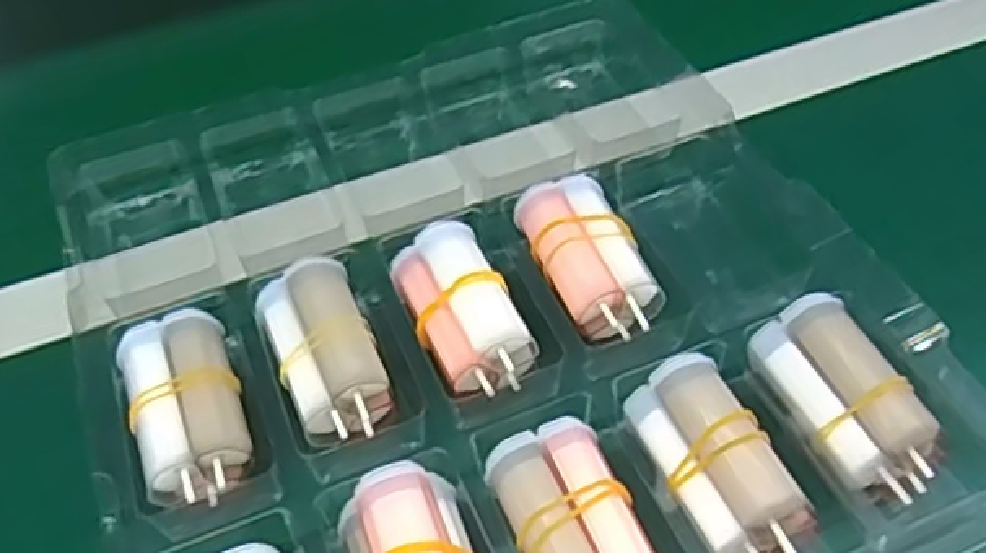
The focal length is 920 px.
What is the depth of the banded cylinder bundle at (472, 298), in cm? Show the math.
Opposite edges: (430, 223), (517, 391)
Actual size ≈ 7.0 cm
Apparent size = √((517 − 430)² + (391 − 223)²) = 189 px
Distance from the camera = focal length × actual size ÷ apparent size = 920 × 7.0 ÷ 189 = 34.1 cm
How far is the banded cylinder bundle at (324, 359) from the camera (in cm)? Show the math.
Opposite edges: (296, 261), (370, 438)
Actual size ≈ 6.9 cm
Apparent size = √((370 − 296)² + (438 − 261)²) = 192 px
Distance from the camera = focal length × actual size ÷ apparent size = 920 × 6.9 ÷ 192 = 33.1 cm
